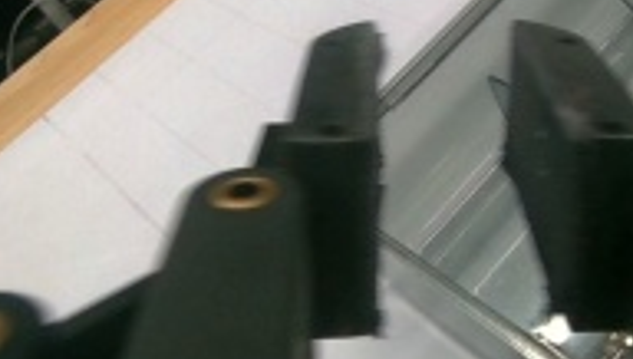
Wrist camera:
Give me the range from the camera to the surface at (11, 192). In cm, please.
about 32.4 cm
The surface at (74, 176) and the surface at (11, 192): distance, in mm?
about 34 mm
